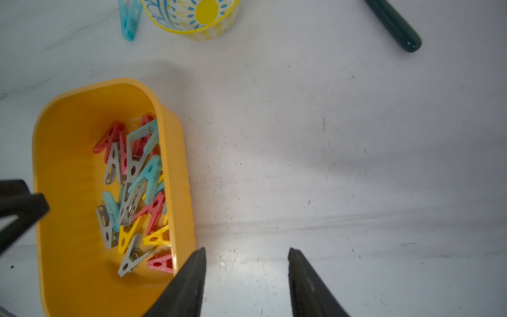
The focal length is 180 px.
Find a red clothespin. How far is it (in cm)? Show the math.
Pixel: (109, 136)
Opposite edges: (102, 151), (117, 121)
Size in the image = √((117 − 102)² + (151 − 121)²) = 34 px
True size ≈ 5.0 cm
Depth = focal length × true size ÷ size in the image = 180 × 5.0 ÷ 34 = 26.5 cm
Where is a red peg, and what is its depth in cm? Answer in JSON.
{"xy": [161, 262], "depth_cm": 22.4}
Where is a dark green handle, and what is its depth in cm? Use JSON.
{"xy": [407, 37], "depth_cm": 18.7}
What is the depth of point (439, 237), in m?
0.183
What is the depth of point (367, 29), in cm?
20.6
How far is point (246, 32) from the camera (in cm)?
23.1
